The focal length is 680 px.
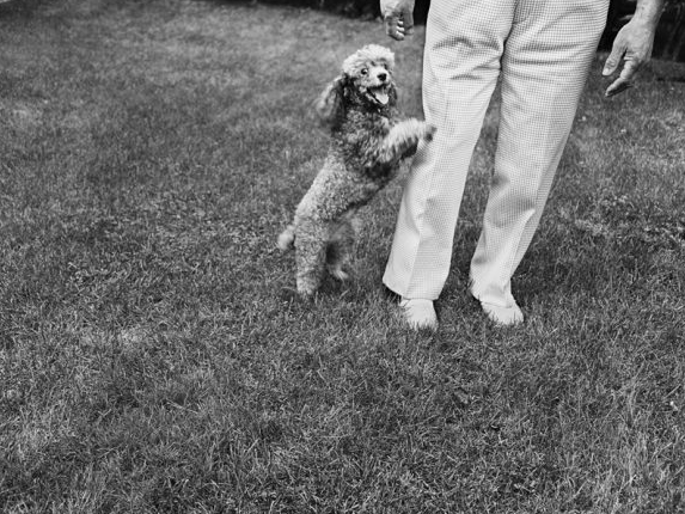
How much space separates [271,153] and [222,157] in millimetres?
377

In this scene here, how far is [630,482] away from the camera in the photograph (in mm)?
2148

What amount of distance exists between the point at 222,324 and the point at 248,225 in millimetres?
1113

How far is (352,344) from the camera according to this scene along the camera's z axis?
2822mm

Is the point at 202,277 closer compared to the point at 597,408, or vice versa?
the point at 597,408

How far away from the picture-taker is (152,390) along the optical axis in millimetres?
2634

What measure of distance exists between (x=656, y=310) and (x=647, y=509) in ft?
4.01

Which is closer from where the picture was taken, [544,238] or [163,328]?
[163,328]

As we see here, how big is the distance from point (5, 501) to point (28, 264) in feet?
5.42

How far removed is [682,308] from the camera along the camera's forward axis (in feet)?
10.0

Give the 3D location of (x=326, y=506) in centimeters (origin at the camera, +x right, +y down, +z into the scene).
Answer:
(-5, 78, 211)

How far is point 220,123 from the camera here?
594 centimetres

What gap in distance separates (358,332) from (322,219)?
550 millimetres

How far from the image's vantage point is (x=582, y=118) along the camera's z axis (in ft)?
18.8

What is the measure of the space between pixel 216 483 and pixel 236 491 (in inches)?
3.0

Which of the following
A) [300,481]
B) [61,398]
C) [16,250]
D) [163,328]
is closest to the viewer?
[300,481]

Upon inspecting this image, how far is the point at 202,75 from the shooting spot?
24.8ft

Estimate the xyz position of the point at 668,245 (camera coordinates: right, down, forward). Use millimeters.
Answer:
(1802, -62, 3743)

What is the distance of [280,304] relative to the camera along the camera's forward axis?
10.5ft

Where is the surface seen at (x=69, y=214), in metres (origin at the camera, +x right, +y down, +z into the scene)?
(-1.66, -0.26, 4.14)

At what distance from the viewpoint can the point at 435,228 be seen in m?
2.90

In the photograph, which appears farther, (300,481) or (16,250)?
(16,250)

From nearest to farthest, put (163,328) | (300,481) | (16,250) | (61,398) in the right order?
(300,481), (61,398), (163,328), (16,250)
